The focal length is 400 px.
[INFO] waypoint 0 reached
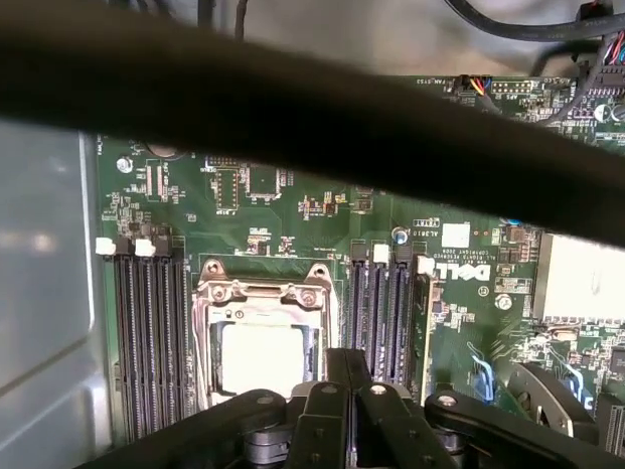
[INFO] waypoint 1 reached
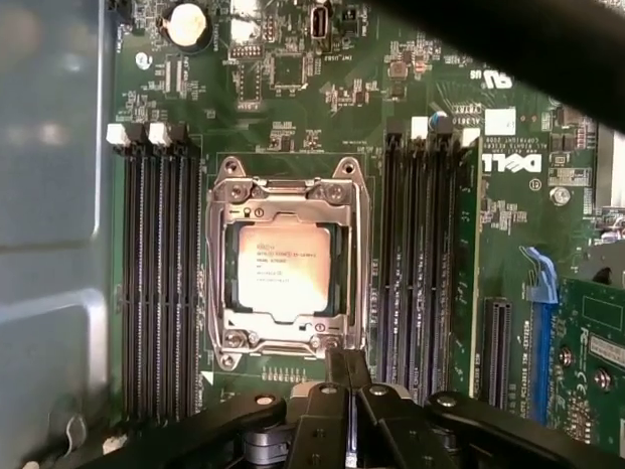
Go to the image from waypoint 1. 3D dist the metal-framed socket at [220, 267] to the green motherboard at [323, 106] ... 8.9 centimetres
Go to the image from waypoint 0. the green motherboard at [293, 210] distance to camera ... 20.0 centimetres
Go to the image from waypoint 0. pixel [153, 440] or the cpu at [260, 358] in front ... Pixel [153, 440]
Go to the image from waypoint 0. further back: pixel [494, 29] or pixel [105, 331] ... Pixel [105, 331]
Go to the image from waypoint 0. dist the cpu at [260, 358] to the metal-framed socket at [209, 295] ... 4.2 centimetres
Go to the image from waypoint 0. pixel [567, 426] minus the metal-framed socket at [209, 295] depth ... -6.9 centimetres
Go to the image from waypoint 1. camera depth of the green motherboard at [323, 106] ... 18.5 centimetres
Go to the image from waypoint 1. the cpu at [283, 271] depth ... 18.0 centimetres
